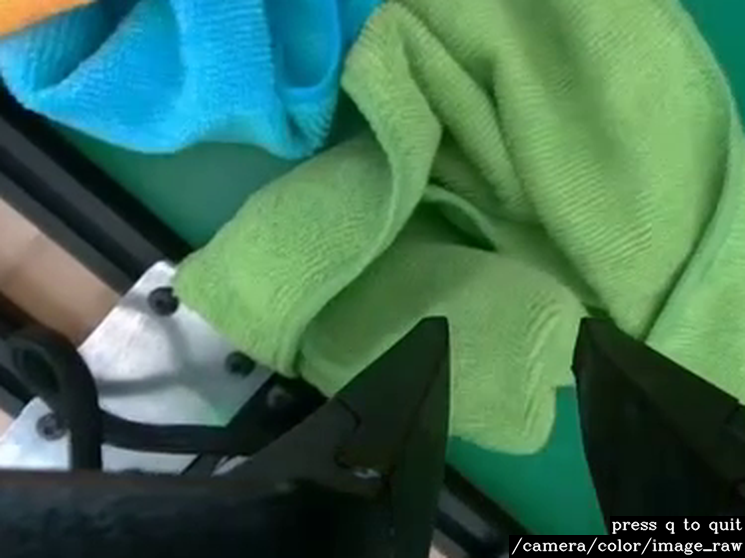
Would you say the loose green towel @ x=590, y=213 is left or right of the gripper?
right
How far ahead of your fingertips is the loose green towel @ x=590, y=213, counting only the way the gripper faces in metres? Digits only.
0.079
